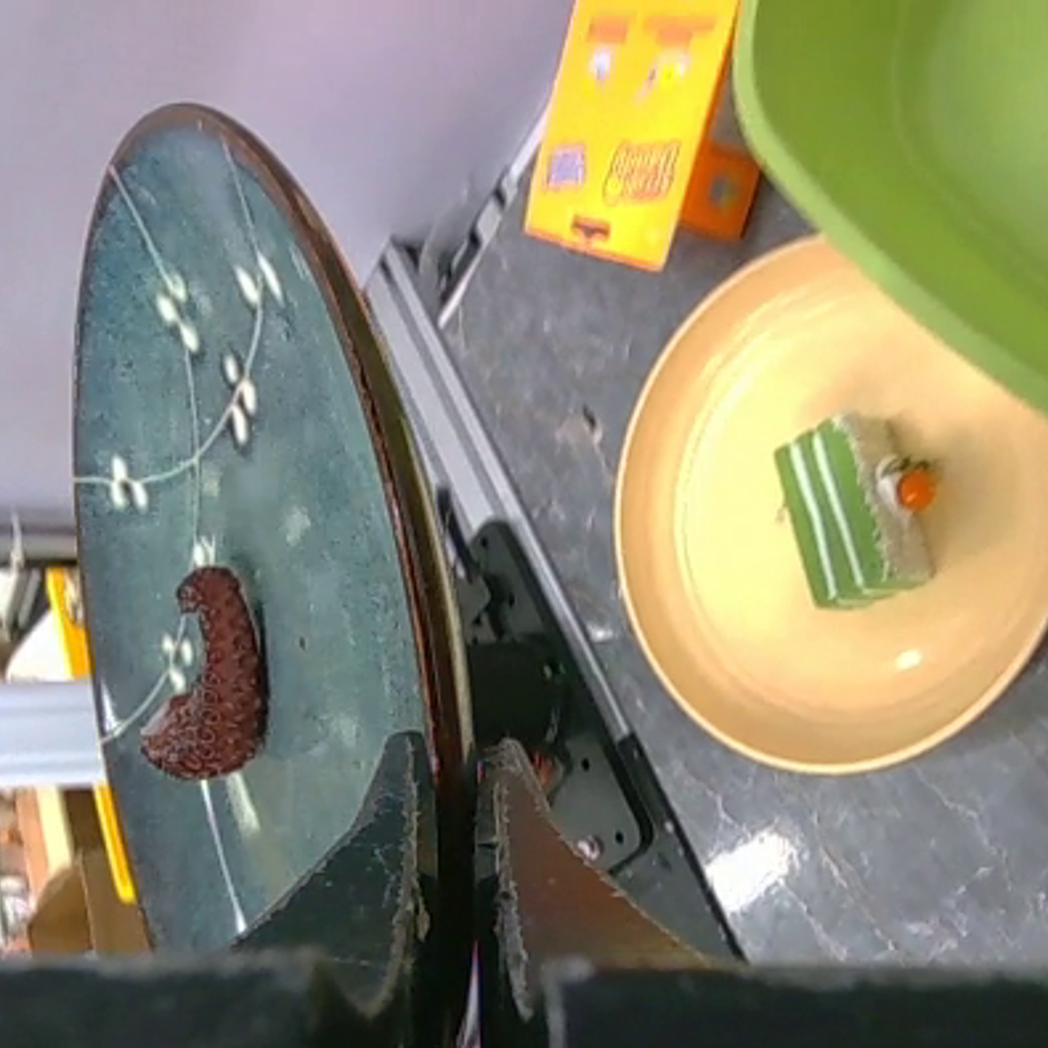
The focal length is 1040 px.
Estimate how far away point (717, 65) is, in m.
0.396
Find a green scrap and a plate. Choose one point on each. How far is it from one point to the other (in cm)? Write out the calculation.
Green scrap: pixel (850, 505), depth: about 36.8 cm
Plate: pixel (226, 526), depth: about 21.8 cm
Difference in the image plane: about 18.7 cm
Depth difference = 36.8 - 21.8 = 15.0 cm
Straight-line distance = sqrt(difference in the image plane^2 + depth difference^2) = sqrt(18.7^2 + 15.0^2) = 24.0 cm
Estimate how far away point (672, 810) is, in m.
0.488
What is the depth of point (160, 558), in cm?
25.3
